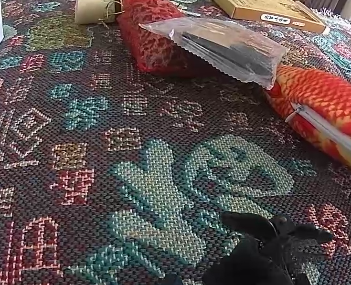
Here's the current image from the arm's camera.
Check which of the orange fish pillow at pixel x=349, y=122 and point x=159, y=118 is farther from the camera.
point x=159, y=118

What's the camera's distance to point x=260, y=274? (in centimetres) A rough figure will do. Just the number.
9

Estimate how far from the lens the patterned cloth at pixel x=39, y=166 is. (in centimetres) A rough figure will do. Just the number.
17

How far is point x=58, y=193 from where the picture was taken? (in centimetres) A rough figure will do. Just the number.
16

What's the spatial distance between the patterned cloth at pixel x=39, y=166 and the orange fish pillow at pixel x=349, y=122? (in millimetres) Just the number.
208

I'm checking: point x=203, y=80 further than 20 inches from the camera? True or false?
False.

